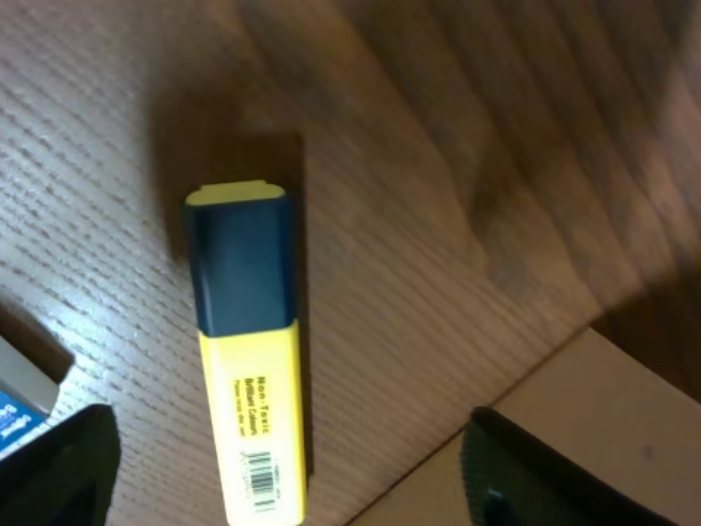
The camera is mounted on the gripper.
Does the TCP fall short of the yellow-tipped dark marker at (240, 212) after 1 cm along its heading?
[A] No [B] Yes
[B] Yes
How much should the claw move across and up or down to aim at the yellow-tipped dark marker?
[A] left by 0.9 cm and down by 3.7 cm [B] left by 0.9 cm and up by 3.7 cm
[B] left by 0.9 cm and up by 3.7 cm
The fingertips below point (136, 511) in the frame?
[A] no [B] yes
[A] no
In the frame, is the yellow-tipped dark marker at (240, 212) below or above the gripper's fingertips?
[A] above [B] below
[A] above
